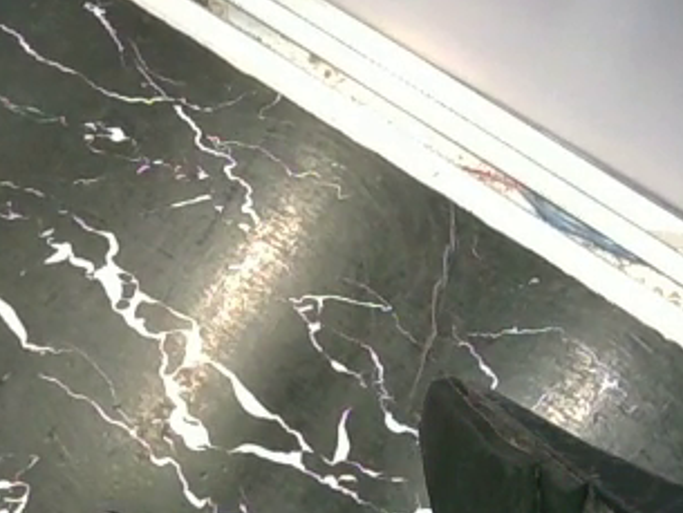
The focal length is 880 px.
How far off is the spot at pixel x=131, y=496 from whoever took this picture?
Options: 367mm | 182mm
367mm
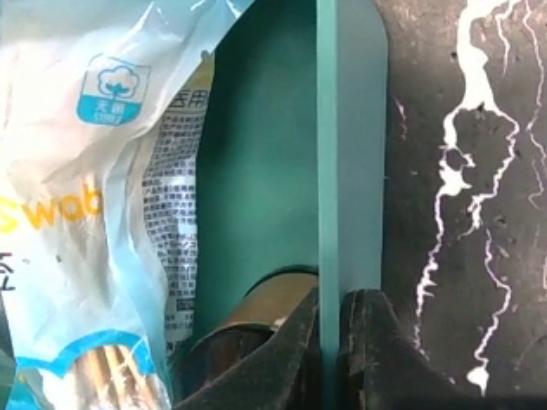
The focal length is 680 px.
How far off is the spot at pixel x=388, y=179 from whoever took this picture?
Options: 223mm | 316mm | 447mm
223mm
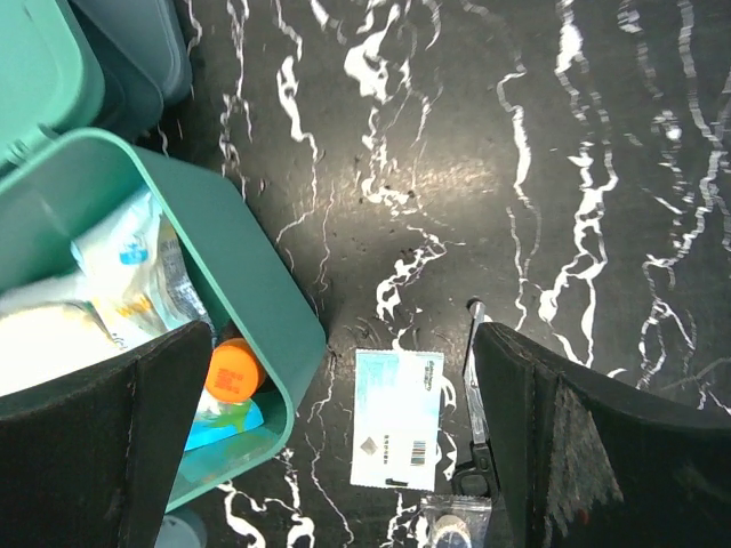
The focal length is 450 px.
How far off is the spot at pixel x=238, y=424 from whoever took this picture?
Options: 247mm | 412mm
247mm
